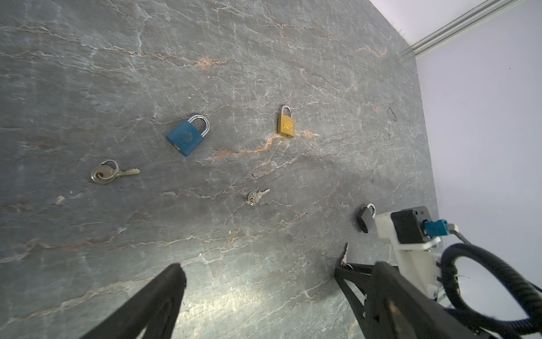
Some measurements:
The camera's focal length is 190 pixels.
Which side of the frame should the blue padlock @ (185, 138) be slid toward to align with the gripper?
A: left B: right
B
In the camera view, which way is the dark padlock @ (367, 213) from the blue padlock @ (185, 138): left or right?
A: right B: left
A
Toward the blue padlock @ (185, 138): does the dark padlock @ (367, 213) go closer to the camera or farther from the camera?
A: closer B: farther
A
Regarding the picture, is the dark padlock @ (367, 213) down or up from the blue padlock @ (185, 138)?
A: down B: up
A
